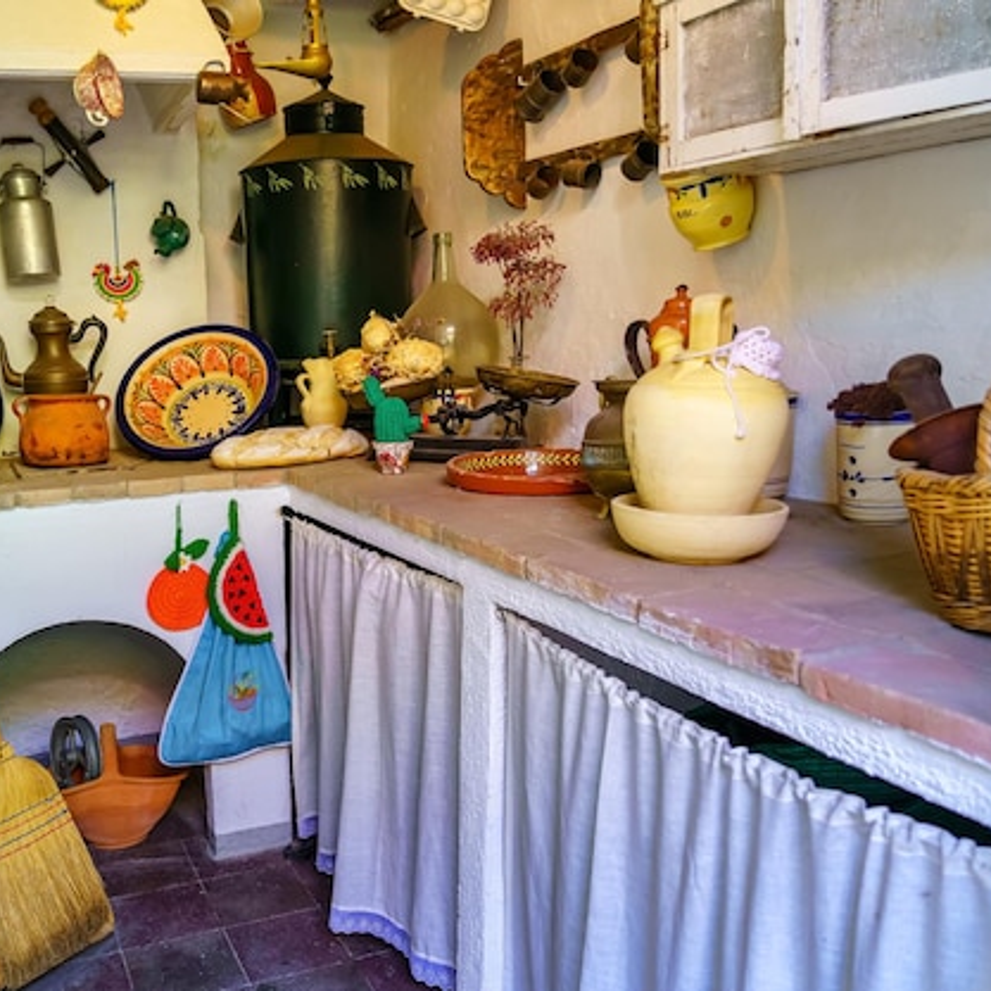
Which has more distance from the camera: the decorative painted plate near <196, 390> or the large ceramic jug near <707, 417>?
I'd go with the decorative painted plate.
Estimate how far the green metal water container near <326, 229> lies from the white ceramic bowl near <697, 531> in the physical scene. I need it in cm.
Best guess: 153.6 cm.
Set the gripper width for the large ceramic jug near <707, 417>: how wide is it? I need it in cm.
Around 21.4 cm, I'd say.
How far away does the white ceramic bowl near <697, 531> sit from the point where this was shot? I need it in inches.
That's 74.9 in.
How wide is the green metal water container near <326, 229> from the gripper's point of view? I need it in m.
I'd estimate 0.393 m.
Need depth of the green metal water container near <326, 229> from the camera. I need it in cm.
I'd estimate 319.8 cm.
